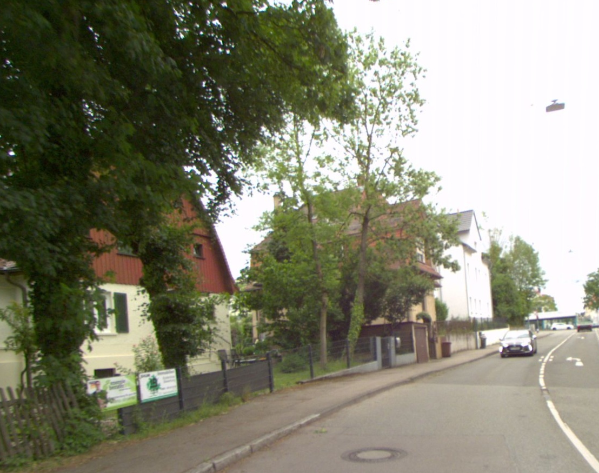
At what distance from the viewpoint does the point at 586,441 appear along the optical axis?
6.21m

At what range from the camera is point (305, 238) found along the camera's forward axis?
776 inches

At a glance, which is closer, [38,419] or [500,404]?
[38,419]

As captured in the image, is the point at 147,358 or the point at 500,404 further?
the point at 147,358

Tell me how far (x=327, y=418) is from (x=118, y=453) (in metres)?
3.61

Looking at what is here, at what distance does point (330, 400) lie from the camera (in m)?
11.4

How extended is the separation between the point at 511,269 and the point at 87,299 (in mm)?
56352

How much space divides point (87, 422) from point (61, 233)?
8.55 feet

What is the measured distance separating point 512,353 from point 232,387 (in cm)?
1854

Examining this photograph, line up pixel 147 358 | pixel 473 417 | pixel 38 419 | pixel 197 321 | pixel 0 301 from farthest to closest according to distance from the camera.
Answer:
pixel 147 358 → pixel 0 301 → pixel 197 321 → pixel 473 417 → pixel 38 419

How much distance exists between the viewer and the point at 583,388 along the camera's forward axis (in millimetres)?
11763

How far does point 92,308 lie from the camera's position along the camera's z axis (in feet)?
24.5

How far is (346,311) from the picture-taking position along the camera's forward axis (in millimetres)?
22580

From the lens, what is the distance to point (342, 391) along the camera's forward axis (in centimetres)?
1298

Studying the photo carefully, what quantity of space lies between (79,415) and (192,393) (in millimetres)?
2795

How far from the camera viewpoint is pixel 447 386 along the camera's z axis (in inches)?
558

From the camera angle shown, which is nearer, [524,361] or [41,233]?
[41,233]

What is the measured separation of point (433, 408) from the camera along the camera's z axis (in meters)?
9.97

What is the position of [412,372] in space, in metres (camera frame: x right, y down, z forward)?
(4.36, 5.12, 17.83)

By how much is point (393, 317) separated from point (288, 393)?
10.6 metres

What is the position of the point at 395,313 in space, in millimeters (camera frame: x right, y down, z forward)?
(4851, 3769, 23750)

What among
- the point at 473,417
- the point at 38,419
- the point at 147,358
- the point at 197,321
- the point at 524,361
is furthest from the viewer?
the point at 524,361

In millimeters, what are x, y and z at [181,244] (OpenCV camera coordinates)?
(-2518, 284, 12046)
